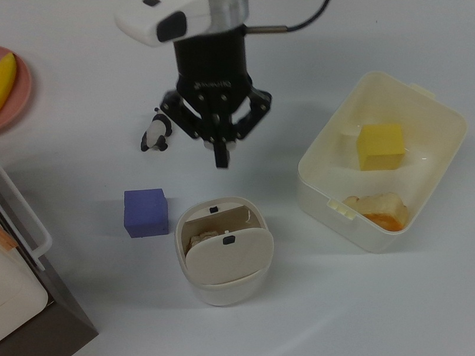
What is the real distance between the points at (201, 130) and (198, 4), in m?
0.169
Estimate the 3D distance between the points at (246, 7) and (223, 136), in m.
0.152
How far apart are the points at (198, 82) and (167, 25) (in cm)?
8.0
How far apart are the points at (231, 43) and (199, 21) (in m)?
0.046
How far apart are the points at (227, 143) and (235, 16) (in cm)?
16.3
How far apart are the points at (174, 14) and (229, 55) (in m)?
0.076
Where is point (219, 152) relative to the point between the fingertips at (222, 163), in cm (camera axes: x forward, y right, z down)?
-1.1, -0.3, -1.3
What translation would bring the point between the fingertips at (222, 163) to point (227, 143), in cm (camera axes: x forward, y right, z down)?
-2.7, 0.7, -2.2
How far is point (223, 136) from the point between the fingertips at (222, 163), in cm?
5.0
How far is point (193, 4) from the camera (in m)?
0.474
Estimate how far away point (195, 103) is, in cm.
58.3
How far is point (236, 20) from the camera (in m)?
0.504
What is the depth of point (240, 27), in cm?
53.9
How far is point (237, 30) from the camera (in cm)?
52.8
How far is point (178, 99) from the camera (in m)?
0.589
